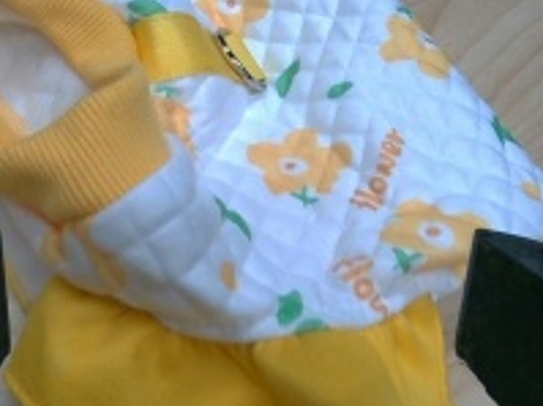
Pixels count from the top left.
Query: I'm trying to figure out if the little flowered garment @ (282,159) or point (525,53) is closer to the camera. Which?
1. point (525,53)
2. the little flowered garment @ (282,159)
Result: 2
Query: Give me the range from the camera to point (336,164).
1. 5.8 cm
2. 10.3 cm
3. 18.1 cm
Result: 3
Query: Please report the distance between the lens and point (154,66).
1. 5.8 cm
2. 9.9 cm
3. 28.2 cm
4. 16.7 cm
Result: 4
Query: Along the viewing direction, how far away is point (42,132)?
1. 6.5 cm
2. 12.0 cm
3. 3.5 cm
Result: 2
